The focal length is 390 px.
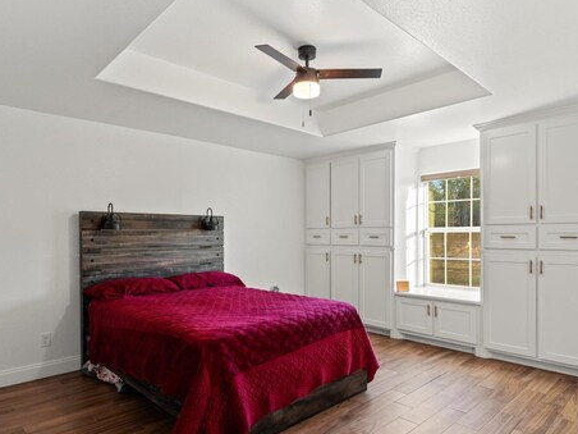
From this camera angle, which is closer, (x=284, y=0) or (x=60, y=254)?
(x=284, y=0)

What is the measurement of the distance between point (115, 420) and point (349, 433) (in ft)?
5.13

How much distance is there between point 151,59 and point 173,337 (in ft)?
6.81

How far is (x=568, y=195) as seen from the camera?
3443mm

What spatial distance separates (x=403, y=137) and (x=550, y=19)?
95.3 inches

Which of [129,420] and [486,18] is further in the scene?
[129,420]

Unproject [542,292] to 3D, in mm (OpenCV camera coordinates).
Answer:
(2294, 689, 3544)

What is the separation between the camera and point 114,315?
2.96 meters

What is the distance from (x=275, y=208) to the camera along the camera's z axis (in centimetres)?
531

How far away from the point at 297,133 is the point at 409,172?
1.65 metres

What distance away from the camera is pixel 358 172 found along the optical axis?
16.6 ft

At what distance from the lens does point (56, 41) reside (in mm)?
2239

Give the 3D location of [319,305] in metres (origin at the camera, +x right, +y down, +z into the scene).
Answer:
(0.23, 0.70, 3.03)

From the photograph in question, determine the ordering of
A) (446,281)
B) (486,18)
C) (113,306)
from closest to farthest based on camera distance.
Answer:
(486,18) → (113,306) → (446,281)

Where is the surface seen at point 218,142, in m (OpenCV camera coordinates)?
(-0.84, -0.86, 4.58)

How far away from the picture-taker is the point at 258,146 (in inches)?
189

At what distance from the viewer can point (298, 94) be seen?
2.82 metres

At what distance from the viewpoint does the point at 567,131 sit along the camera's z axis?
3.45m

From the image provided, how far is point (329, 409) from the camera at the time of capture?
2741mm

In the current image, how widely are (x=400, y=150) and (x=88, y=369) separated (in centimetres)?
407

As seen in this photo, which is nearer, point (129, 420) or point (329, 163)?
point (129, 420)

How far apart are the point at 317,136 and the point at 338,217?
4.35ft

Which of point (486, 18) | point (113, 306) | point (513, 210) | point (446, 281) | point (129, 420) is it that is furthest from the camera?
point (446, 281)
